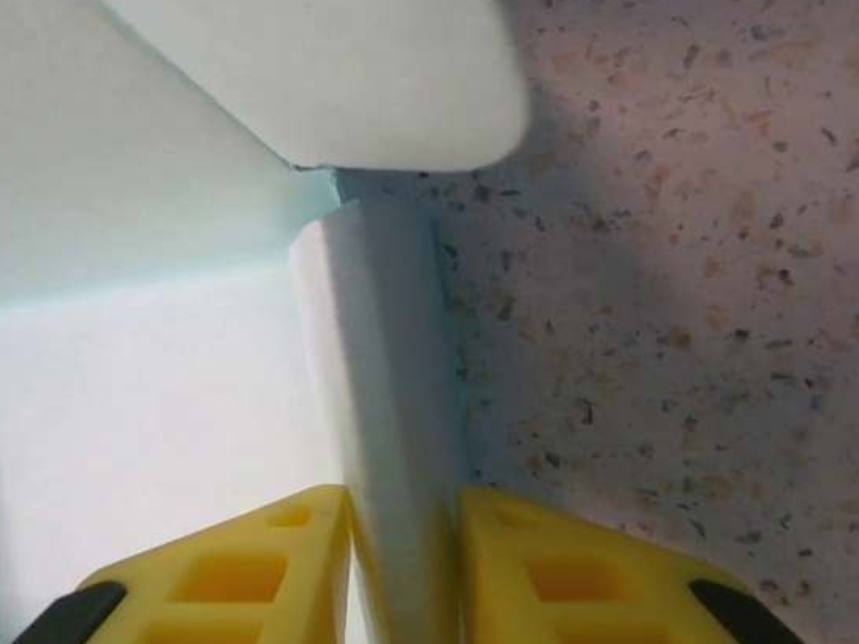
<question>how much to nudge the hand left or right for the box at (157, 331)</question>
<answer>Probably 5.3 cm to the left.</answer>
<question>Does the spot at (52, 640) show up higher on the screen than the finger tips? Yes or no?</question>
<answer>No.</answer>
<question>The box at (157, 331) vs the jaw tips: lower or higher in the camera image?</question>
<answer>In the camera image, the box at (157, 331) appears higher than the jaw tips.</answer>
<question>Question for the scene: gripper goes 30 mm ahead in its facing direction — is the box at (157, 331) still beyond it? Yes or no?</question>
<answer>Yes</answer>
